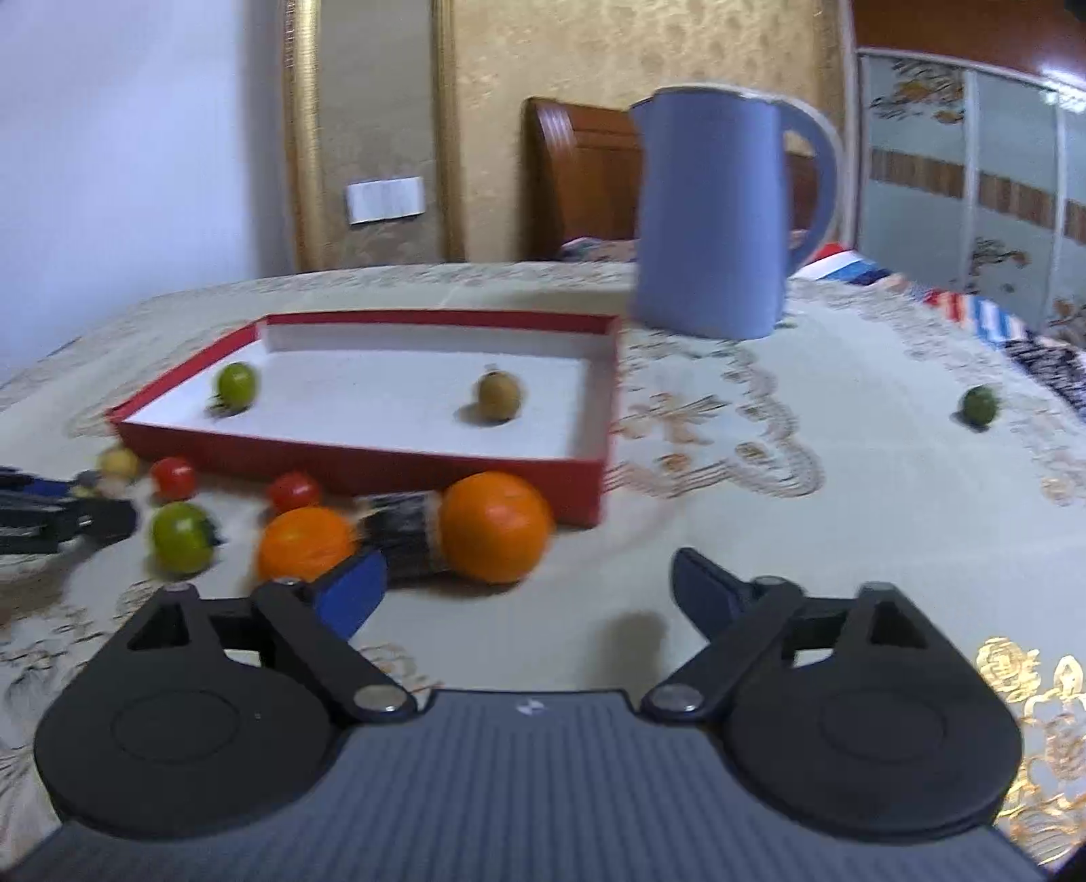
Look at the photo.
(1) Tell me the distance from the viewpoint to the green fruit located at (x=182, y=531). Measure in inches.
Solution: ~7.0 inches
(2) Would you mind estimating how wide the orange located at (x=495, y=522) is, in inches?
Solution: ~1.6 inches
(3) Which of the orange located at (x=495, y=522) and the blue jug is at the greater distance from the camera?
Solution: The blue jug
